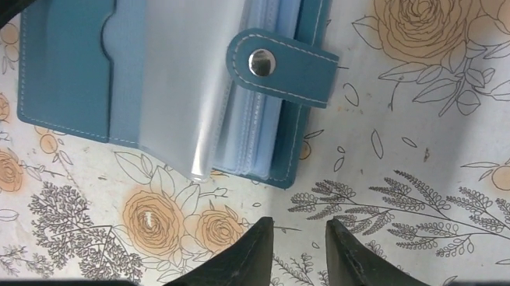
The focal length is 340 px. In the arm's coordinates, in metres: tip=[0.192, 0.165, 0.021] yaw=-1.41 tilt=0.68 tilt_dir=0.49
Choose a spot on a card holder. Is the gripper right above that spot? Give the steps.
Card holder: pixel (135, 74)
Going straight down, the gripper lands at: (308, 213)
Gap right in the picture ≈ -0.086 m
Gap up in the picture ≈ 0.068 m
Picture right, in the arm's axes = (cos(yaw), sin(yaw)) = (cos(-1.41), sin(-1.41)) = (0.160, -0.987)
Picture up, in the arm's axes = (-sin(yaw), cos(yaw)) = (0.987, 0.160)
Move = gap right · picture right + gap up · picture up = -0.086 · (0.160, -0.987) + 0.068 · (0.987, 0.160) = (0.053, 0.096) m
Goal = tip + move = (0.192, 0.165) + (0.053, 0.096) = (0.245, 0.261) m
Distance to move = √(0.053² + 0.096²) = 0.110 m
Lined up (within 0.02 m)? 0.110 ≥ 0.02, so no
